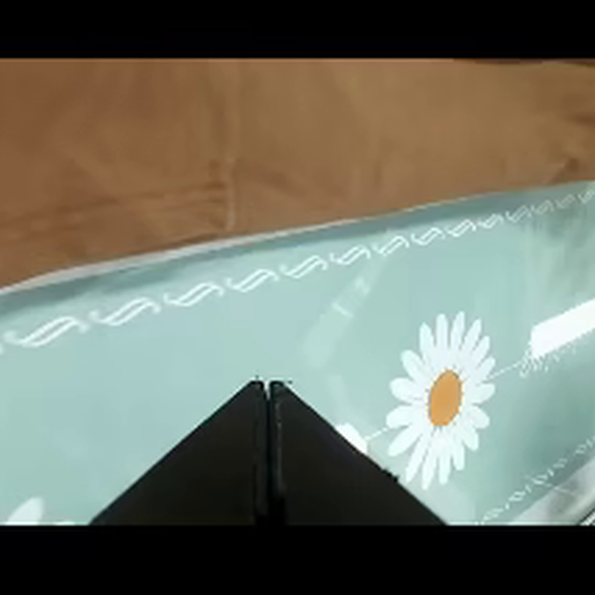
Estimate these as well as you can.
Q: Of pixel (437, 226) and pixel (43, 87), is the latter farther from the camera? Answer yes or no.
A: no
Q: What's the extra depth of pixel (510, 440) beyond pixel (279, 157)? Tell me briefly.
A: Depth difference is 18.4 cm.
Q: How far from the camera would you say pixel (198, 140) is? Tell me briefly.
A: Looks like 30.1 cm.
